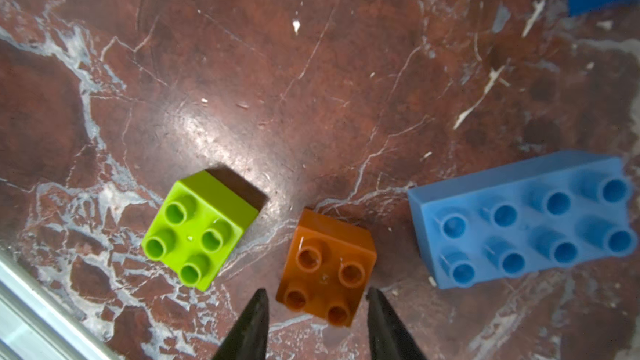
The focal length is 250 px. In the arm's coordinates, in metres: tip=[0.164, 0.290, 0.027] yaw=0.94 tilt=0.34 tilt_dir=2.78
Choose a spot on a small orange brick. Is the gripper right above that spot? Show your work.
Small orange brick: pixel (326, 266)
Going straight down, the gripper lands at: (318, 299)
Gap right in the picture: about 0.003 m
Gap up in the picture: about 0.012 m
Picture right, in the arm's axes = (cos(yaw), sin(yaw)) = (cos(0.94), sin(0.94)) = (0.590, 0.808)
Picture up, in the arm's axes = (-sin(yaw), cos(yaw)) = (-0.808, 0.590)
Move = gap right * picture right + gap up * picture up = 0.003 * (0.590, 0.808) + 0.012 * (-0.808, 0.590) = (-0.008, 0.010) m
New position = tip + move = (0.164, 0.290) + (-0.008, 0.010) = (0.156, 0.300) m
Distance to move = sqrt((-0.008)^2 + 0.010^2) = 0.013 m
Lined up (within 0.02 m)? 0.013 < 0.02, so yes
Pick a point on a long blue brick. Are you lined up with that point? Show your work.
Long blue brick: pixel (521, 218)
Going straight down, the gripper lands at: (318, 299)
Gap right in the picture: about 0.069 m
Gap up in the picture: about 0.032 m
Picture right, in the arm's axes = (cos(yaw), sin(yaw)) = (cos(0.94), sin(0.94)) = (0.590, 0.808)
Picture up, in the arm's axes = (-sin(yaw), cos(yaw)) = (-0.808, 0.590)
Move = gap right * picture right + gap up * picture up = 0.069 * (0.590, 0.808) + 0.032 * (-0.808, 0.590) = (0.015, 0.075) m
New position = tip + move = (0.164, 0.290) + (0.015, 0.075) = (0.179, 0.365) m
Distance to move = sqrt(0.015^2 + 0.075^2) = 0.076 m
Lined up (within 0.02 m)? 0.076 >= 0.02, so no
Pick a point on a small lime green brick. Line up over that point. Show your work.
Small lime green brick: pixel (197, 227)
Going straight down, the gripper lands at: (318, 299)
Gap right in the picture: about -0.047 m
Gap up in the picture: about 0.024 m
Picture right, in the arm's axes = (cos(yaw), sin(yaw)) = (cos(0.94), sin(0.94)) = (0.590, 0.808)
Picture up, in the arm's axes = (-sin(yaw), cos(yaw)) = (-0.808, 0.590)
Move = gap right * picture right + gap up * picture up = -0.047 * (0.590, 0.808) + 0.024 * (-0.808, 0.590) = (-0.047, -0.024) m
New position = tip + move = (0.164, 0.290) + (-0.047, -0.024) = (0.117, 0.266) m
Distance to move = sqrt((-0.047)^2 + (-0.024)^2) = 0.053 m
Lined up before moving (within 0.02 m)? 0.053 >= 0.02, so no
